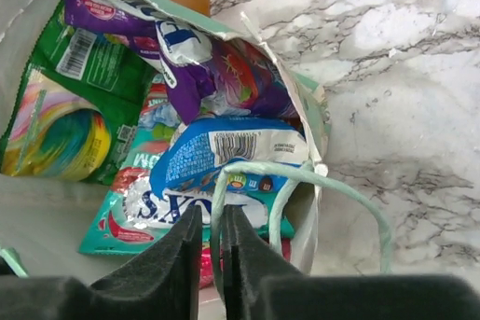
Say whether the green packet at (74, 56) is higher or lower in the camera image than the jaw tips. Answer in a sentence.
In the camera image, the green packet at (74, 56) appears higher than the jaw tips.
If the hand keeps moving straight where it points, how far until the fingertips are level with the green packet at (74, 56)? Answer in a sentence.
The green packet at (74, 56) lies ahead of the gripper tips, along the gripper axis, by 130mm.
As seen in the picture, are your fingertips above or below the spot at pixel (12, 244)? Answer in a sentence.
The fingertips appear above the spot at pixel (12, 244) in the picture.
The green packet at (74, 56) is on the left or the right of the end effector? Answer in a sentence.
Aligning the TCP with the green packet at (74, 56) requires a shift to the left.
